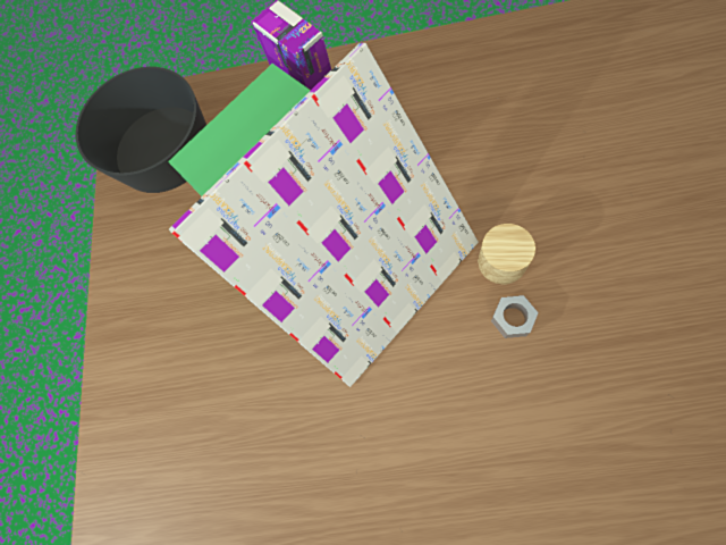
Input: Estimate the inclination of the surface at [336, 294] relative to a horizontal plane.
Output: 57 deg
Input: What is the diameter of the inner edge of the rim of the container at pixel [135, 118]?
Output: 0.122 meters
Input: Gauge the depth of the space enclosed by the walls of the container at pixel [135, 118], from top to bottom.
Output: 0.051 meters
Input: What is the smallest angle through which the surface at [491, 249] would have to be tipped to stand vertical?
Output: 90 deg
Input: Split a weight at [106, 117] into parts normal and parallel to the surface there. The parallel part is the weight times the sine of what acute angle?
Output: 80 deg
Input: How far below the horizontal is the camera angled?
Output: 70 deg
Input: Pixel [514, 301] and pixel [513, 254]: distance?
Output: 0.040 meters
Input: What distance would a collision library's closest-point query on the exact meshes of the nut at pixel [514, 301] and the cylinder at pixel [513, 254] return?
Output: 0.016 meters
